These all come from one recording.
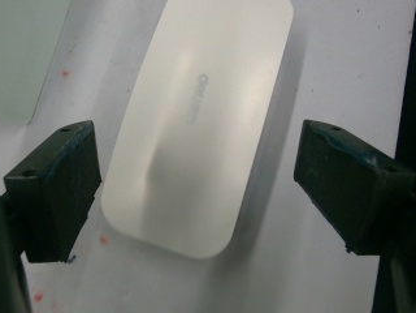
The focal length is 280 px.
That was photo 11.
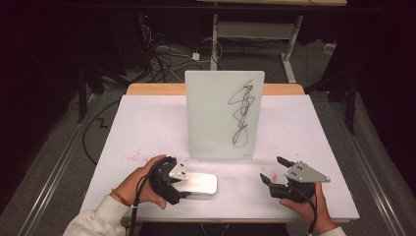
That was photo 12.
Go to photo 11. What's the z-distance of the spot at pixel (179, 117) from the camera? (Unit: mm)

122

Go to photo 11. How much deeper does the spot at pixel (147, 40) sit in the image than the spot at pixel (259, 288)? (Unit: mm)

25

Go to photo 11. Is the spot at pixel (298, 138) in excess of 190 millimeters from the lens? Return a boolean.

false

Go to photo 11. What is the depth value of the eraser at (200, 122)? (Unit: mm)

122

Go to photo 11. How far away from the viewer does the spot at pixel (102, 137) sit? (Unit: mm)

153

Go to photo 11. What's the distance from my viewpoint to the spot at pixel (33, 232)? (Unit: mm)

67

